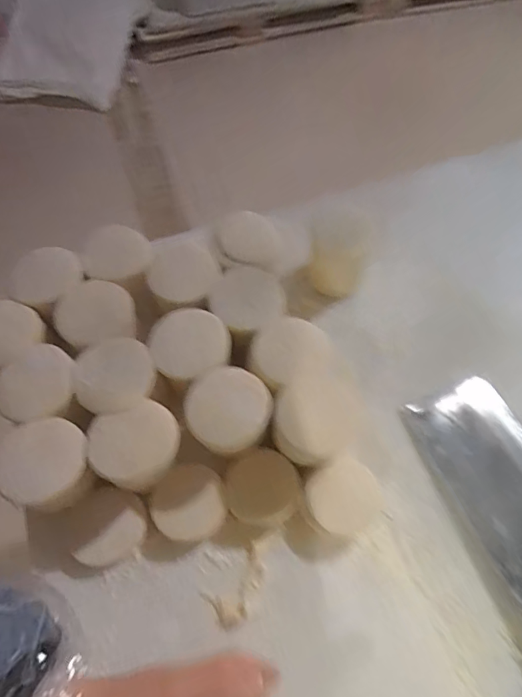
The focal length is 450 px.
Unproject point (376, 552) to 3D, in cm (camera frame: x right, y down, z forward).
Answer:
(10.3, 18.2, 40.4)

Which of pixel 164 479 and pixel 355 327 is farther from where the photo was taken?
pixel 355 327

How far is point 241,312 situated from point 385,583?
0.270m

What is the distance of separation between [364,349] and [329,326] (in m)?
0.046

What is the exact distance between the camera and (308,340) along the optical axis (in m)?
0.419

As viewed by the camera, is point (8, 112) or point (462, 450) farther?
point (8, 112)

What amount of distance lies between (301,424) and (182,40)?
1447 millimetres

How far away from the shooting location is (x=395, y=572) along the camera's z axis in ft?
1.314

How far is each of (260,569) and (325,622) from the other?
0.231 ft

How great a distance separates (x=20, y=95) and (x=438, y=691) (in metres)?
2.038

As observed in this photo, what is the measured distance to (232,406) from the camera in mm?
378

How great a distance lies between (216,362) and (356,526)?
0.614ft

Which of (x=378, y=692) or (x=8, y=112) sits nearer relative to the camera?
(x=378, y=692)

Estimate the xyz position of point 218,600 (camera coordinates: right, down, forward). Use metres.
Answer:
(-0.036, 0.214, 0.385)

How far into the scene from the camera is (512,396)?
498 millimetres

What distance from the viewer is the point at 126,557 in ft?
1.301

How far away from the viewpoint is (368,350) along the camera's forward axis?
489 millimetres

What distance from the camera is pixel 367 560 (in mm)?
402

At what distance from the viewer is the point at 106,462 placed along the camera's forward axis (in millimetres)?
359

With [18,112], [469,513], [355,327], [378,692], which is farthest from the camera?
[18,112]

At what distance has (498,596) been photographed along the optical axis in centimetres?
39.4

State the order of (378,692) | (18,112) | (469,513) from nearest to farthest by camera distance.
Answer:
(378,692) < (469,513) < (18,112)

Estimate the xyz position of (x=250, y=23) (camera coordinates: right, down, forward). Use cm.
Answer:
(-3.1, -96.7, 134.9)
